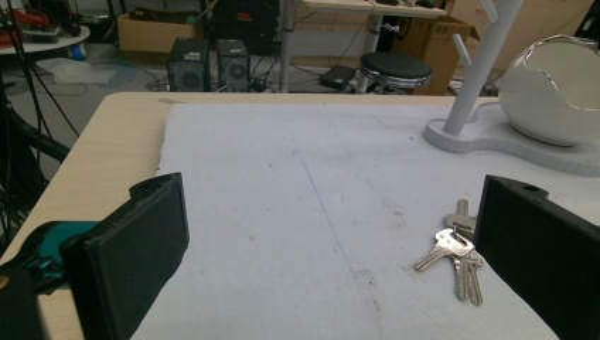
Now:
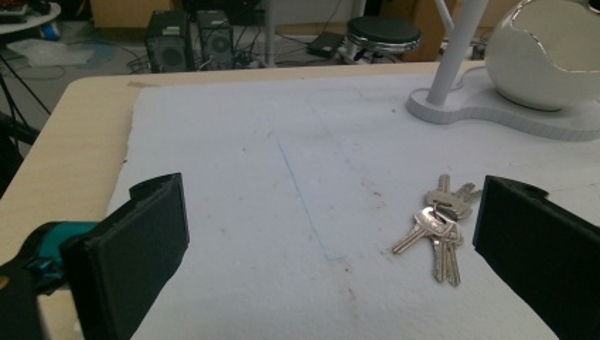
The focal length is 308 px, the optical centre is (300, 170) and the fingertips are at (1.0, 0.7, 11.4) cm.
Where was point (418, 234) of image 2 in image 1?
[439, 253]
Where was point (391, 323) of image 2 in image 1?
[415, 337]
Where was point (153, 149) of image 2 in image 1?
[185, 159]
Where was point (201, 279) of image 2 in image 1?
[231, 282]
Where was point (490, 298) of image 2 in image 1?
[512, 319]
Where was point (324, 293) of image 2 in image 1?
[350, 304]
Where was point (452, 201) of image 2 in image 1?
[471, 224]
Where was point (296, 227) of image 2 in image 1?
[321, 239]
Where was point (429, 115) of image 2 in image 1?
[446, 144]
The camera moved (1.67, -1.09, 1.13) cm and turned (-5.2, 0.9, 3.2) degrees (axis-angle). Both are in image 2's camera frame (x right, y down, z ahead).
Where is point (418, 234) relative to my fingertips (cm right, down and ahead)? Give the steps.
Same point in image 1: (439, 253)
Lens distortion: small
With the camera's turn undone = (439, 253) rotated by (5.2, -0.9, -3.2) degrees = (434, 216)
Disparity in y = 216 - 234 = -18 px
Pixels from centre = 216 - 170 = 46 px
Depth = (focal length * move down - pixels from centre * move ahead) / disparity = (308 * (-1.09) - 46 * 1.13) / (-18) = (-335.72 - 51.98) / (-18) = -387.7 / (-18) = 21.5 cm
Right of the camera = (x - centre x) * depth / focal length = (418 - 300) * 21.5 / 308 = 8.2 cm
Down from the camera = (y - centre y) * depth / focal length = (234 - 170) * 21.5 / 308 = 4.5 cm
From the fingertips = (right, down, depth) - fingertips = (8.2, 4.5, 21.5) - (1.0, 0.7, 11.4) = (7.2, 3.8, 10.1) cm
If I closed now, would that point be between the fingertips? no
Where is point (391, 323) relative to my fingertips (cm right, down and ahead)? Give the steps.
Same point in image 1: (415, 337)
Lens distortion: small
With the camera's turn undone = (415, 337) rotated by (5.2, -0.9, -3.2) degrees = (413, 296)
Disparity in y = 296 - 323 = -27 px
Pixels from centre = 296 - 170 = 126 px
Depth = (focal length * move down - pixels from centre * move ahead) / disparity = (308 * (-1.09) - 126 * 1.13) / (-27) = (-335.72 - 142.38) / (-27) = -478.1 / (-27) = 17.7 cm
Right of the camera = (x - centre x) * depth / focal length = (391 - 300) * 17.7 / 308 = 5.2 cm
Down from the camera = (y - centre y) * depth / focal length = (323 - 170) * 17.7 / 308 = 8.8 cm
From the fingertips = (right, down, depth) - fingertips = (5.2, 8.8, 17.7) - (1.0, 0.7, 11.4) = (4.2, 8.1, 6.3) cm
If I closed now, would that point be between the fingertips? no
